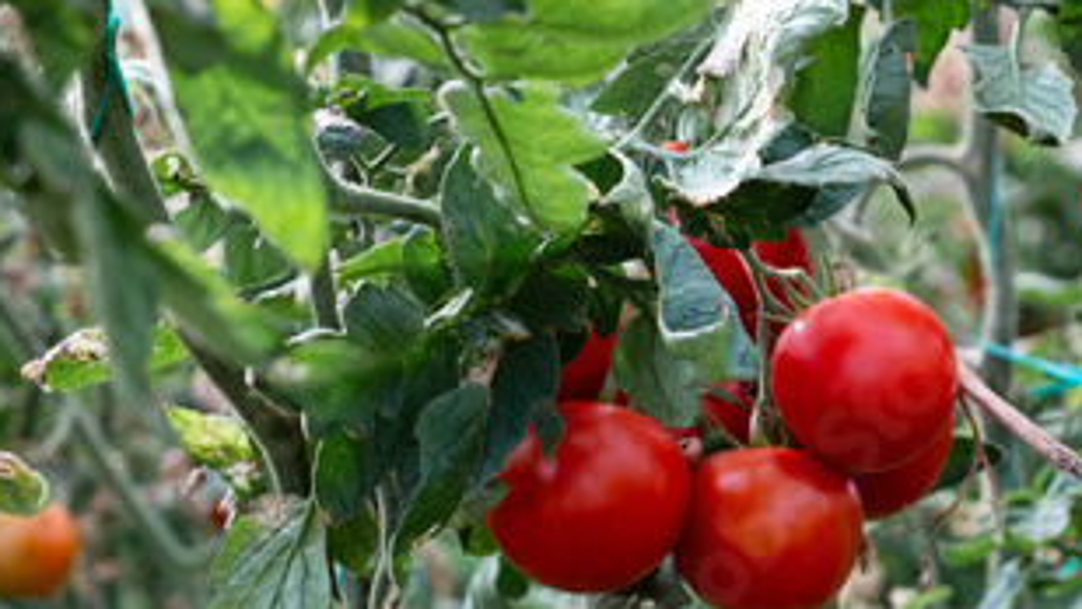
Which is farther away in this picture, the cluster of tomatoes at column 744, row 491 or the green leaf at column 246, row 106? -> The cluster of tomatoes.
Compute the depth of the serrated leaf at column 271, row 589 in camera coordinates. (in cm) -> Approximately 81.6 cm.
camera distance: the point at column 141, row 260 less than the point at column 810, row 362? Write 1 for yes and 0 for no. -> 1
How far off is the point at column 502, row 299 from whoever took this picture, in cm? -> Approximately 76.0 cm.
What distance separates the point at column 246, row 155 from the camera, in cm? -> Approximately 63.7 cm.
